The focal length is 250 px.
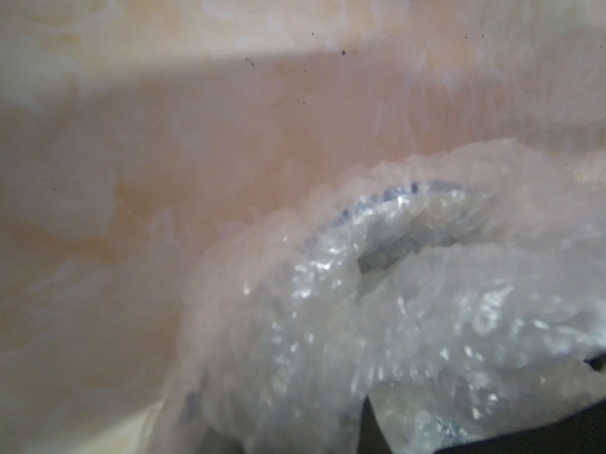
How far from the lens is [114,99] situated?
0.080 m

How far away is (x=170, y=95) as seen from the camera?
85mm

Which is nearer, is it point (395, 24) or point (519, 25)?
point (395, 24)

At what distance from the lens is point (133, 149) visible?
3.29 inches

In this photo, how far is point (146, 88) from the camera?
0.270 feet

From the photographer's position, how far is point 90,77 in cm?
7.7

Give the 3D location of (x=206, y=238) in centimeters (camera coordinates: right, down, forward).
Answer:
(-3.4, 0.4, 9.5)

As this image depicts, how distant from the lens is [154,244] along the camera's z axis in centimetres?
8.9

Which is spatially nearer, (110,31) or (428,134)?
(110,31)

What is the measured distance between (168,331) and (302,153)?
0.262 feet

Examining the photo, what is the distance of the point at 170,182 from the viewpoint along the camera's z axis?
0.089m

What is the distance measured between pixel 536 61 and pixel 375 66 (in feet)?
0.501

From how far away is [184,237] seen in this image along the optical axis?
0.093m

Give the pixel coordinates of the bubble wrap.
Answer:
[390, 313]

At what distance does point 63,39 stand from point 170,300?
7.7 cm

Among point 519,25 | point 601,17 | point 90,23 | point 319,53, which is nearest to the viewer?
point 90,23

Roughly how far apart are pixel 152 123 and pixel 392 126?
10.1 cm

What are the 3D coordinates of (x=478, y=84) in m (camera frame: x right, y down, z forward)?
(0.108, -0.082, 0.146)
